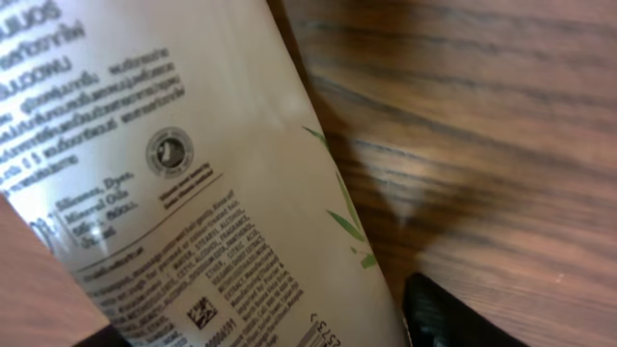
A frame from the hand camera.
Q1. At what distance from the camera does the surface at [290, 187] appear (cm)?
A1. 7.2 centimetres

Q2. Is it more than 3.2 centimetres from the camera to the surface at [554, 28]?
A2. yep

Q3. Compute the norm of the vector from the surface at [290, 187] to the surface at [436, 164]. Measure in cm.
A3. 4.1 centimetres

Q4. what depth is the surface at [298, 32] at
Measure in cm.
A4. 7.2 centimetres

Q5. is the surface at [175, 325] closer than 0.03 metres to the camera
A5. nope

